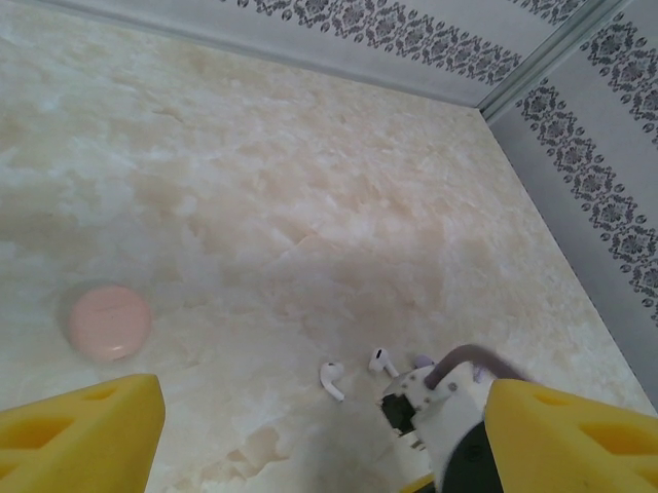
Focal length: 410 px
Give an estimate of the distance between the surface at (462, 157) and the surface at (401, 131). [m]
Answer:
Straight-line distance, the surface at (462, 157) to the surface at (401, 131): 0.123 m.
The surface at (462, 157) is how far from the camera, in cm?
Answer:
The surface at (462, 157) is at a depth of 64.3 cm.
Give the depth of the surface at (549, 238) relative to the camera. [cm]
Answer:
The distance from the camera to the surface at (549, 238) is 66.2 cm.
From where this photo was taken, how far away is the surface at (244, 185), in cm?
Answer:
The surface at (244, 185) has a depth from the camera of 39.3 cm.
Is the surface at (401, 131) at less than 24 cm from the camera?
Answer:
nope
